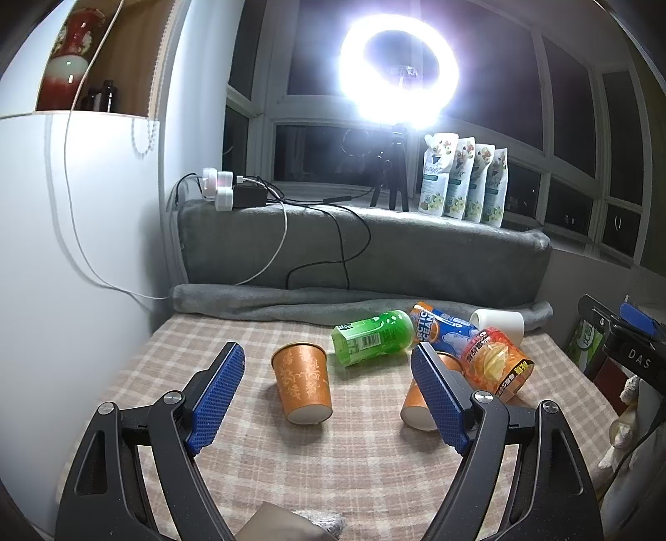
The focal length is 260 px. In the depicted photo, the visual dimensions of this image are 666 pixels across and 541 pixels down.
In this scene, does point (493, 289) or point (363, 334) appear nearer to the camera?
point (363, 334)

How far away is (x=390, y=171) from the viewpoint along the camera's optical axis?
1.571 feet

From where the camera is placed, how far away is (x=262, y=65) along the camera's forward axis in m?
0.86

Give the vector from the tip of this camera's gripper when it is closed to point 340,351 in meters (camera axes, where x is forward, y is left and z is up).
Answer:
(0.227, -0.018, -0.071)

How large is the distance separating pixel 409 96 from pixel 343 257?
15.06 inches

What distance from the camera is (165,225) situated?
1.488ft

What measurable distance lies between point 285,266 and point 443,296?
1.054ft

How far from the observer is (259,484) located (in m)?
0.18

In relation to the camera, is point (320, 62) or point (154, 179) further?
point (320, 62)

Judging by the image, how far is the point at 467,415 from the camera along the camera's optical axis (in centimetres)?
6.5

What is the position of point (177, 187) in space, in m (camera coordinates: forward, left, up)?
(0.466, 0.328, 0.195)

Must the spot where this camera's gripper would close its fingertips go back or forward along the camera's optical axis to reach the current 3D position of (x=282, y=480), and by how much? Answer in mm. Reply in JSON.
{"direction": "forward", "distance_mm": 61}

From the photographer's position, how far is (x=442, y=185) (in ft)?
1.85

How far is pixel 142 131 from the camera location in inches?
12.78

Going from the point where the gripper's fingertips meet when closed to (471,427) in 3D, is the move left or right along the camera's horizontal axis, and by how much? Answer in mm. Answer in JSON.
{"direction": "right", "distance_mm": 46}

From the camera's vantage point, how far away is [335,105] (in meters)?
0.98

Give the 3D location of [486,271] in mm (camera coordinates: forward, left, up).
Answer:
(463, -331, 12)

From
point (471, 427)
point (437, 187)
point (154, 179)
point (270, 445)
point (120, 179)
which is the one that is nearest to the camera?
point (471, 427)

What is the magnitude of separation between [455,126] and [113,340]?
1.47 metres

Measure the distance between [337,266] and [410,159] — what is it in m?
0.89

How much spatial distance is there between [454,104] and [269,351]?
1343 millimetres

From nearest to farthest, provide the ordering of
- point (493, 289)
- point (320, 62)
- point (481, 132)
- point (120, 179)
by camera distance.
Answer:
point (120, 179) < point (493, 289) < point (320, 62) < point (481, 132)

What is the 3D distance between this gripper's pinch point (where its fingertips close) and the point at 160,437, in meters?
0.09

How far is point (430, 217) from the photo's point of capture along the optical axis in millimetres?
459

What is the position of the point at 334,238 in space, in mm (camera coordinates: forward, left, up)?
(451, -12, 68)

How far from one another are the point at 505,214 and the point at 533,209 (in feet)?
0.77
